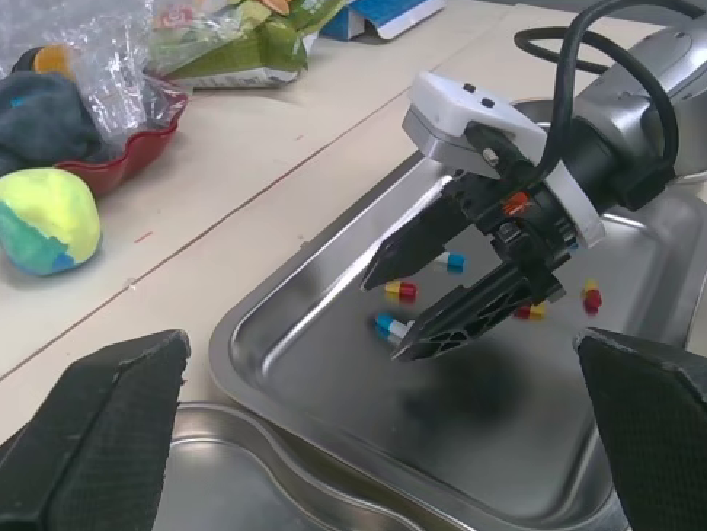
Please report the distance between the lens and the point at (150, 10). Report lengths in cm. around 53.1 centimeters
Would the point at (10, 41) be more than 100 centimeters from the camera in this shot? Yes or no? no
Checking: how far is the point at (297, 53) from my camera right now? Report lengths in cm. around 55.5 centimeters
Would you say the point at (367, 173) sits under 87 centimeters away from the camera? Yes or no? yes
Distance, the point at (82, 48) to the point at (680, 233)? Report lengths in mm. around 443 millimeters
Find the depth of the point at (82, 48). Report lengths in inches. around 17.0 inches
